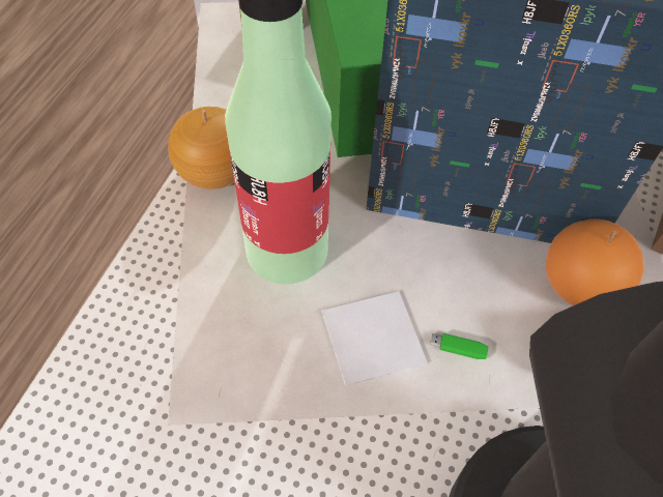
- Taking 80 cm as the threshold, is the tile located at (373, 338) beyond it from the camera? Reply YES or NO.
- NO
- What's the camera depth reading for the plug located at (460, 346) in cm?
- Its depth is about 45.1 cm.
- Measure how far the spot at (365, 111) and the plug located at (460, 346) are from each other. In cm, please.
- approx 18.7 cm
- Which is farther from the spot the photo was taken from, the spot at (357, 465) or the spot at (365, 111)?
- The spot at (365, 111) is deeper.
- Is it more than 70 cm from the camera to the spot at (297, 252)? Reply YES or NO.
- NO
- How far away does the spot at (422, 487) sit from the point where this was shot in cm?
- 40.8 cm, roughly.
